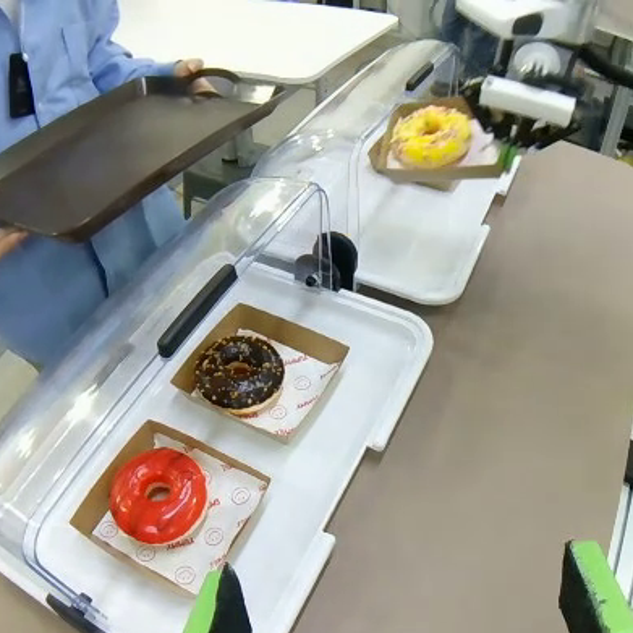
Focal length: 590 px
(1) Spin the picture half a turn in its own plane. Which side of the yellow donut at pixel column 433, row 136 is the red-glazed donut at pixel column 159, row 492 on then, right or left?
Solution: Right
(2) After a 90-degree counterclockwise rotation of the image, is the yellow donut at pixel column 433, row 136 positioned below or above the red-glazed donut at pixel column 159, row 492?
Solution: Above
